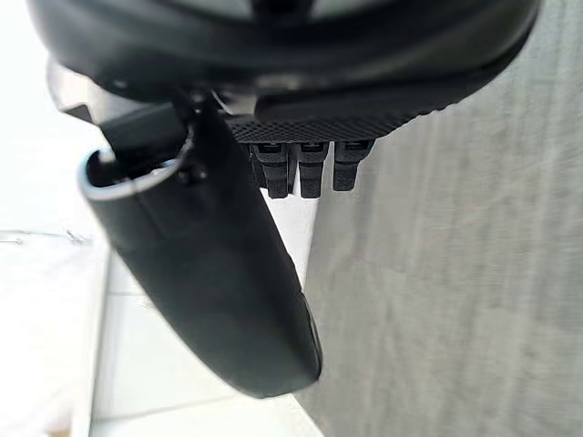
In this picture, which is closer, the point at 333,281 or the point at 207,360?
the point at 207,360

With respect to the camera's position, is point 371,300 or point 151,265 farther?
point 371,300

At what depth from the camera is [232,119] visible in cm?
6.9

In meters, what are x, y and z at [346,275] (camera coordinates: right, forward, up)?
(0.191, 1.032, -0.202)

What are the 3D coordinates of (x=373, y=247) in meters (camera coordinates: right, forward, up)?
(0.266, 0.945, -0.088)

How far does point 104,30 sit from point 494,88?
2.998 ft

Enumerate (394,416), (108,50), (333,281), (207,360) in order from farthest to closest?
(333,281)
(394,416)
(207,360)
(108,50)

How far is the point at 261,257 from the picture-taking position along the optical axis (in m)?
0.06

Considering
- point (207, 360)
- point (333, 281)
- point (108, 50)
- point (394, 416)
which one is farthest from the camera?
point (333, 281)

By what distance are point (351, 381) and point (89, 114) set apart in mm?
1080

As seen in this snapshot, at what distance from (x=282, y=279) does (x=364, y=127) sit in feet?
0.17

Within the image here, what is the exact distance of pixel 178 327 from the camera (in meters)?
0.06

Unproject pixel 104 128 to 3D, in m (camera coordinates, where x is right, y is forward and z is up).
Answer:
(-0.035, 0.050, 0.017)

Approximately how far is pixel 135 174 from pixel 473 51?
0.217 ft

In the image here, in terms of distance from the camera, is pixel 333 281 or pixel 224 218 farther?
pixel 333 281

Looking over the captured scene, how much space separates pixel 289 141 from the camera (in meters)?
0.10

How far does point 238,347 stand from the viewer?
6.8 cm

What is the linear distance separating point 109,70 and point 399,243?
0.90m

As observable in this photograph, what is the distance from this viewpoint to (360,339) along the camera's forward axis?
0.94 m

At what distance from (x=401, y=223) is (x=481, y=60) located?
2.863 feet

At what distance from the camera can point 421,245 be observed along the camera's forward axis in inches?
31.50

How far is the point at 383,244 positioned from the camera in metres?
0.91

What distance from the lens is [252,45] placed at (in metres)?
0.04
